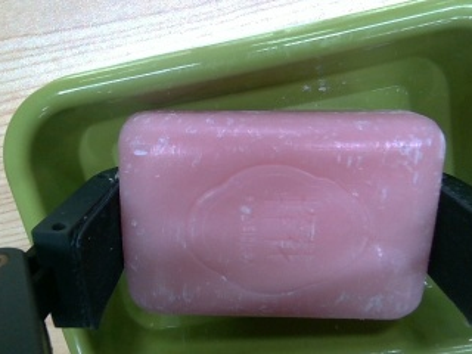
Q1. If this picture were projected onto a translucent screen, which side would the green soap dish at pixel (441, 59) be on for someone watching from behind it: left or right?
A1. left

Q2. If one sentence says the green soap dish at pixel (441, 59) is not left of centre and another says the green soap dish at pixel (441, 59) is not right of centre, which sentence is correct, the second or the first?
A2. the first

